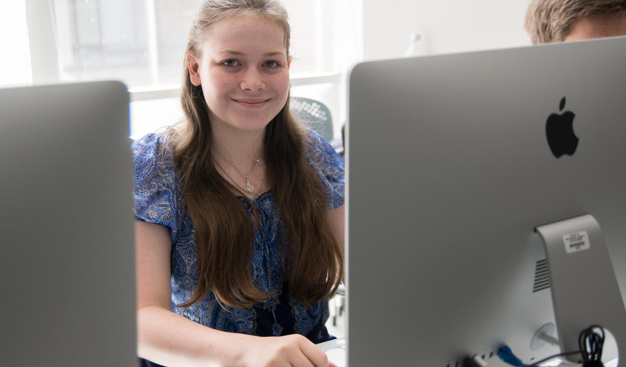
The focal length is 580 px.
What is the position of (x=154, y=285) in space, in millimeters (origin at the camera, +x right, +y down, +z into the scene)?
(-300, 194, 1090)

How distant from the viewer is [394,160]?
64 centimetres

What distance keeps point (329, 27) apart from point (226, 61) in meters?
2.71

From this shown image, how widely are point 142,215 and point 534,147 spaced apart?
0.74 m

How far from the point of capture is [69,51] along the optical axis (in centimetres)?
268

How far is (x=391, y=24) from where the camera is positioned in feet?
10.7

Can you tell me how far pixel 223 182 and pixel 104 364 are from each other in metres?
0.67

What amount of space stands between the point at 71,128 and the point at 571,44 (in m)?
0.61

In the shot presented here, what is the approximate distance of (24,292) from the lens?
53 cm

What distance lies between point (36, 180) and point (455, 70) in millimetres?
457

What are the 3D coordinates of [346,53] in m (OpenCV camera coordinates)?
(0.21, -0.83, 3.68)

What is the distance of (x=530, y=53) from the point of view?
27.7 inches

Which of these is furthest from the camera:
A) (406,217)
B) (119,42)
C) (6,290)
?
(119,42)

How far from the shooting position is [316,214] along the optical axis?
51.1 inches

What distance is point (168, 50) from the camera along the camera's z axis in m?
3.09

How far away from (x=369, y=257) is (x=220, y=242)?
59 cm

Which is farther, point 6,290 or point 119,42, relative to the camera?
point 119,42

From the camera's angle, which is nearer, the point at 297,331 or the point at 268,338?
the point at 268,338

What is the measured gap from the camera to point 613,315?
0.81 meters

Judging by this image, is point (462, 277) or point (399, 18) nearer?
point (462, 277)

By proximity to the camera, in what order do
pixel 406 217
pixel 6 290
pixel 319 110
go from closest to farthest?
pixel 6 290
pixel 406 217
pixel 319 110

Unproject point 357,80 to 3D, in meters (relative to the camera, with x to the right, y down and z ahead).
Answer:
(0.05, -0.11, 0.61)

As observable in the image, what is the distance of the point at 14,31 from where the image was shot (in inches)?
93.7
